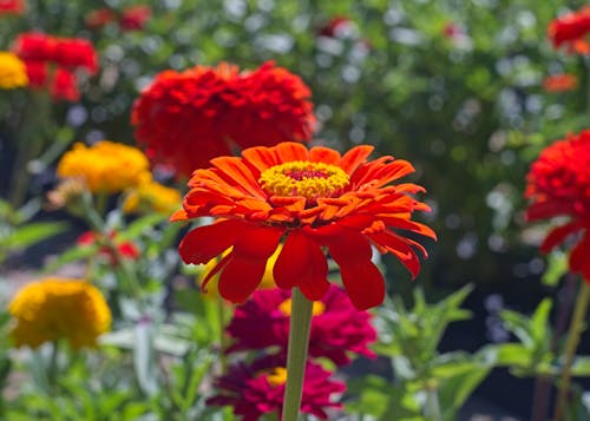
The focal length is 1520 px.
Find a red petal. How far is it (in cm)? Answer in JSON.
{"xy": [359, 270], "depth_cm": 49.7}
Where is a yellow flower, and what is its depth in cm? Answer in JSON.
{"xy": [59, 313], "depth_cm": 83.5}
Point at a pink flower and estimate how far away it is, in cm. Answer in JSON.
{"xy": [325, 324], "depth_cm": 61.9}
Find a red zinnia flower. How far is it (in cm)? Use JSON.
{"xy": [303, 218], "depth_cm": 49.5}
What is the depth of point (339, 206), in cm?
49.8
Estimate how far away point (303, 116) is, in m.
0.686
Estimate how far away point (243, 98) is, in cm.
67.3
